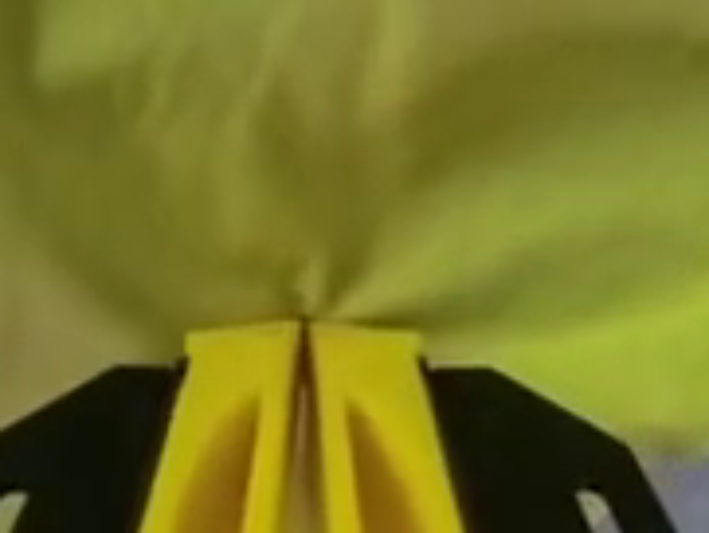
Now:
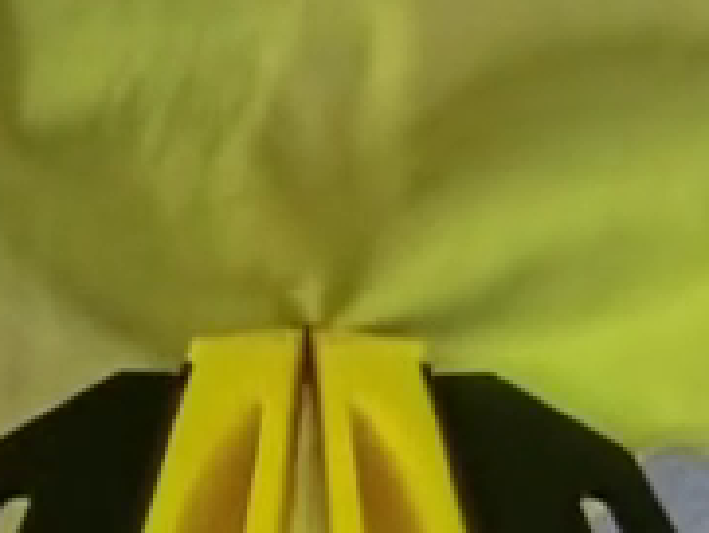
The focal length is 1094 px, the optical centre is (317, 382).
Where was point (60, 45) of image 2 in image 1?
[77, 5]
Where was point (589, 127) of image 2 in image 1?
[593, 120]
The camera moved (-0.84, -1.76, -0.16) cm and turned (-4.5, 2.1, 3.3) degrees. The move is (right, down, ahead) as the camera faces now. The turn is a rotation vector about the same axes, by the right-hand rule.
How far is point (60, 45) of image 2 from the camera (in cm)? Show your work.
Same point in image 1: (77, 5)
Lens distortion: too large to triangulate
Depth ≈ 15.8 cm
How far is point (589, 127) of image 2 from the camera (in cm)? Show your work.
Same point in image 1: (593, 120)
Lens distortion: too large to triangulate
Depth ≈ 17.4 cm
